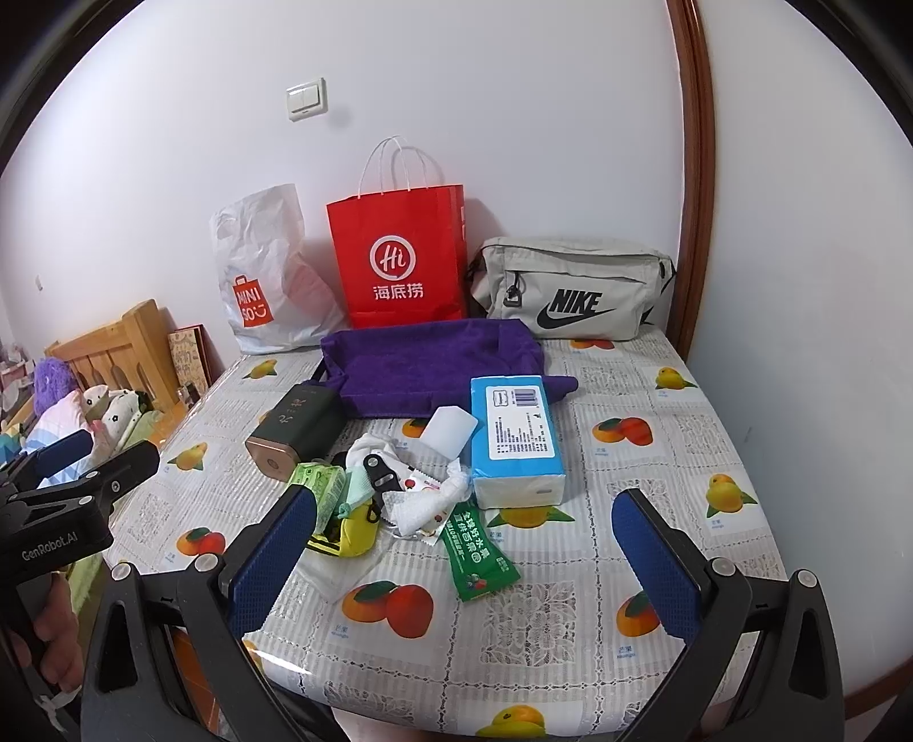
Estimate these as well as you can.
Between the blue tissue pack near [518, 470] and the grey Nike bag near [565, 287], the tinier object in reality is the blue tissue pack.
Sliding the green wipes packet near [480, 568] over to the red paper bag near [400, 243] would move it in the image in this vertical direction: up.
The red paper bag near [400, 243] sits, compared with the grey Nike bag near [565, 287], to the left in the photo.
Toward the blue tissue pack near [518, 470], the grey Nike bag near [565, 287] must move in the image in this vertical direction: down.
Judged by distance to the camera, the red paper bag near [400, 243] versus the green wipes packet near [480, 568] is farther.
